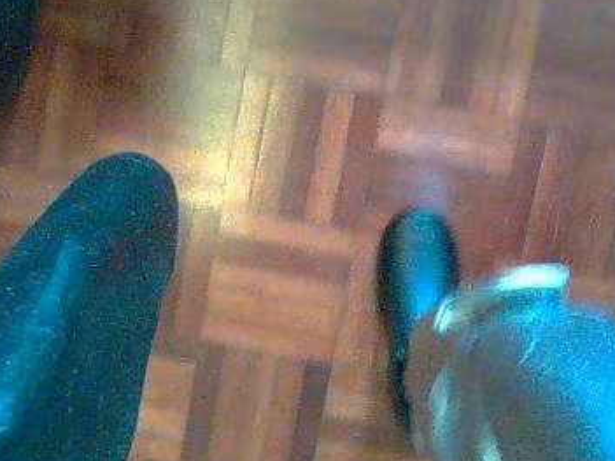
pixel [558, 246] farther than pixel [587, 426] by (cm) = 46
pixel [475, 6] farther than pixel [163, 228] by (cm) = 51
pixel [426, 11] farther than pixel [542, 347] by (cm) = 38
